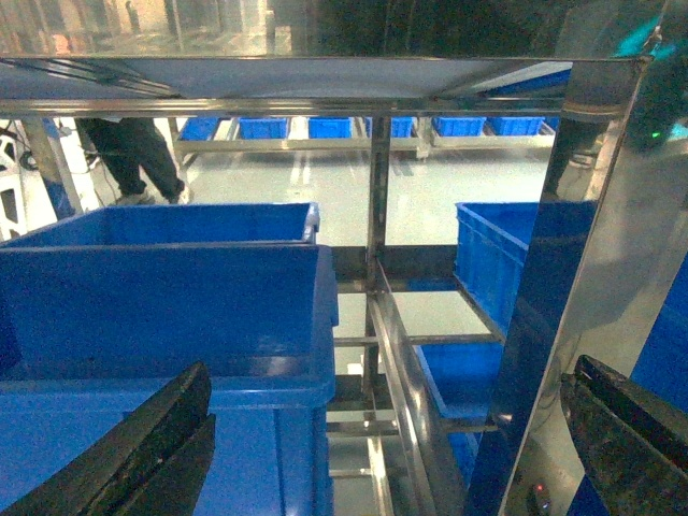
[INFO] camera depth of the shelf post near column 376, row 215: 93.6 cm.
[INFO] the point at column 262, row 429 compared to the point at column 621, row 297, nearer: The point at column 621, row 297.
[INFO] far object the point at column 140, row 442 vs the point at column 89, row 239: The point at column 89, row 239.
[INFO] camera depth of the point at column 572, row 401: 10.0 cm.
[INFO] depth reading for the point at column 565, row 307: 16.1 cm.
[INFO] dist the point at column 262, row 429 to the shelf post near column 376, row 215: 67.6 cm.
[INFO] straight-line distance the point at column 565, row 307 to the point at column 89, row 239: 92.5 cm.
